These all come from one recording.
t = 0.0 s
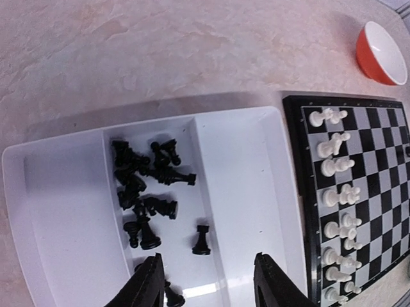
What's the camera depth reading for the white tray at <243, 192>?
0.223m.
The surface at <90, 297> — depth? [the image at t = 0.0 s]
0.174m.
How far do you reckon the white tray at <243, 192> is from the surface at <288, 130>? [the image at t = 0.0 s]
0.088m.
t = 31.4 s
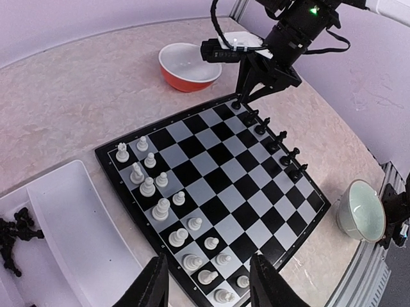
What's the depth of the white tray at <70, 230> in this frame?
0.233m.
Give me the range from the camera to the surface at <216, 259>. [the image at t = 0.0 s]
0.204m.
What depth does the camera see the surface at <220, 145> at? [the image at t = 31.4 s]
0.349m.
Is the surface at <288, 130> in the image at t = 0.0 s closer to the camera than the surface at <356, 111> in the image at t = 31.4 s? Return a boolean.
True
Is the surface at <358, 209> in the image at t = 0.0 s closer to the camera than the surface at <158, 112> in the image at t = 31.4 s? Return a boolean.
True
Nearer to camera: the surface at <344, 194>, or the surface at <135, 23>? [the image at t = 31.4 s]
The surface at <344, 194>.
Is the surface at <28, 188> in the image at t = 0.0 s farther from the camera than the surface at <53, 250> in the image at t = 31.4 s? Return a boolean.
False
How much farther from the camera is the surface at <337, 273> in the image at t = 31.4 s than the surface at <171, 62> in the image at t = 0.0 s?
0.077m.
